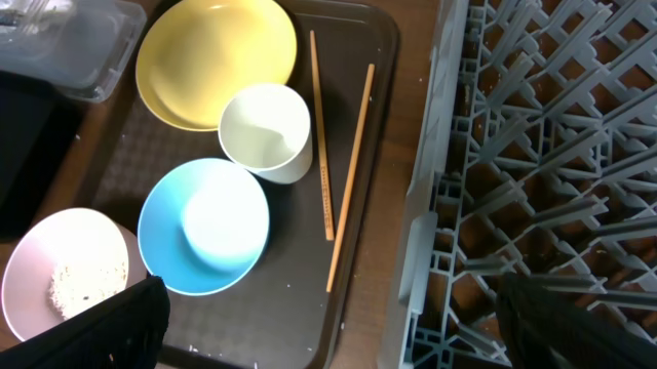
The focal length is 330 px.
> what sideways move puts the gripper in line with the cup at (x=265, y=141)? Round it.
Left by 0.06 m
> How far away along the pointing direction is the black tray at (x=265, y=324) from the gripper fingertips? Round it.
Approx. 0.15 m
> The blue bowl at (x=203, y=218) is to the right of the end effector, true? Answer yes or no.
No
> After a 0.2 m push forward along its pointing axis, is the end effector still shy of the cup at (x=265, y=141)? Answer yes or no.
Yes
> For the next grasp on the black tray at (x=265, y=324), shift left or shift right?
Left
> Estimate the vertical offset, in the gripper's own frame, from the end-effector axis to the black tray at (x=265, y=324). Round it.
Down by 0.18 m
